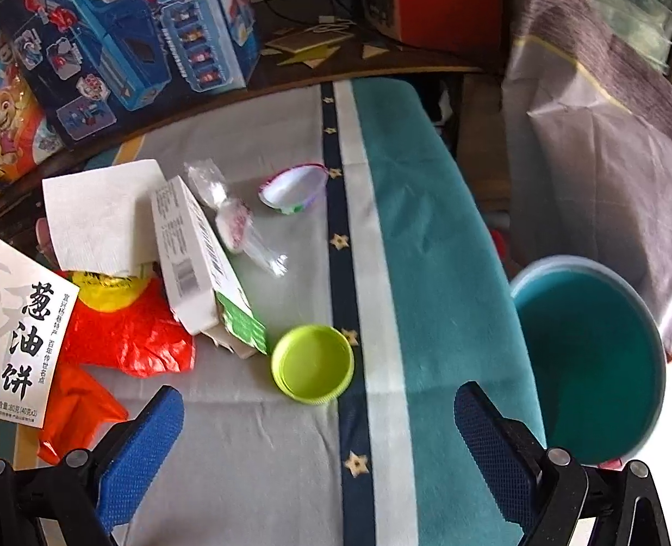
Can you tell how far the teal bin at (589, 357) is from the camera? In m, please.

0.362 m.

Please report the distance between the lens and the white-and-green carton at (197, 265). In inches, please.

8.1 in.

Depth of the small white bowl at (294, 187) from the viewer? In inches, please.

12.9 in.

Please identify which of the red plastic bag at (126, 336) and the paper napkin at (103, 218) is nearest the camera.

The red plastic bag.

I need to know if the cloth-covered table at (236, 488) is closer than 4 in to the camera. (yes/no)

No.

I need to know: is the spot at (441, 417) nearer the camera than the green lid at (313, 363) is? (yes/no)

Yes.

